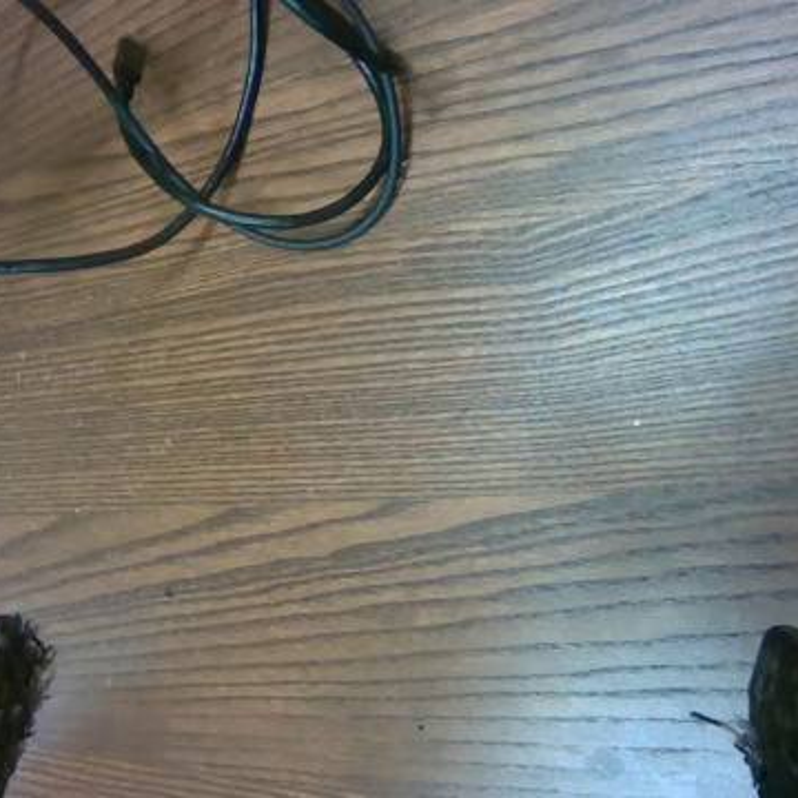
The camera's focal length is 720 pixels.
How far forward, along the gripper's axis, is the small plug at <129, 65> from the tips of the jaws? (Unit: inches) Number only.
10.4
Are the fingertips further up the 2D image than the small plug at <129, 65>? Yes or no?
No.
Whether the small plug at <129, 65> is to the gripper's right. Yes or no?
No.
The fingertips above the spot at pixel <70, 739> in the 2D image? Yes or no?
Yes.
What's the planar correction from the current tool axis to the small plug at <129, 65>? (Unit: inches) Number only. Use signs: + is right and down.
-4.7, -2.9
